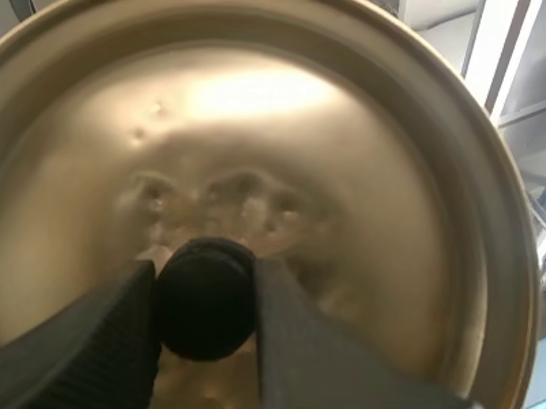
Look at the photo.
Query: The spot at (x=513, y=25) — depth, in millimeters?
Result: 1958 millimeters
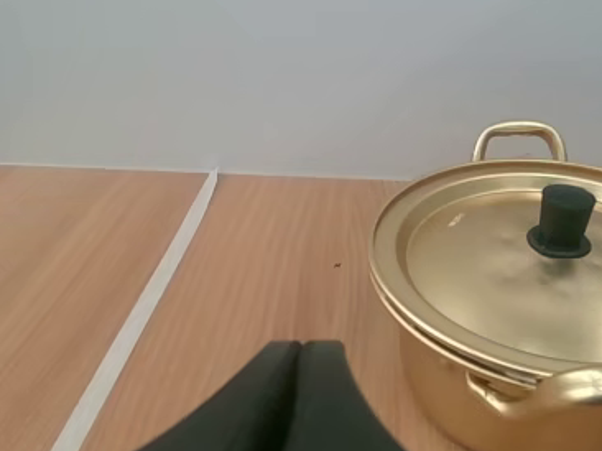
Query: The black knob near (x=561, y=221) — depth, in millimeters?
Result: 259 millimeters
